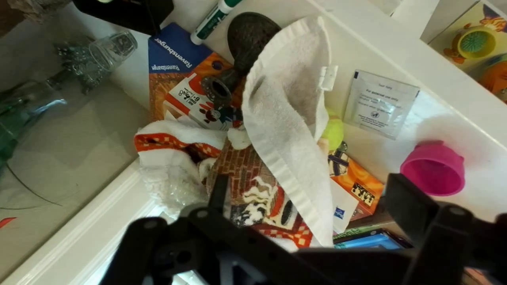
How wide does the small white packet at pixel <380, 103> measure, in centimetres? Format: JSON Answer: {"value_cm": 6.4}
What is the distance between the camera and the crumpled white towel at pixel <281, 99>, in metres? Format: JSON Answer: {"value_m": 0.283}
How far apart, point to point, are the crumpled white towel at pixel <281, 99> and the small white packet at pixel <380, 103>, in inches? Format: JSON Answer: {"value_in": 4.4}
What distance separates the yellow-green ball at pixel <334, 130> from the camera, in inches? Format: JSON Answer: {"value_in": 12.8}
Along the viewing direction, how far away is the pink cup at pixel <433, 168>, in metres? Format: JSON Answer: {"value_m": 0.319}
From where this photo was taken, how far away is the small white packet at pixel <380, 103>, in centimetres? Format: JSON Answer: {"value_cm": 31.3}
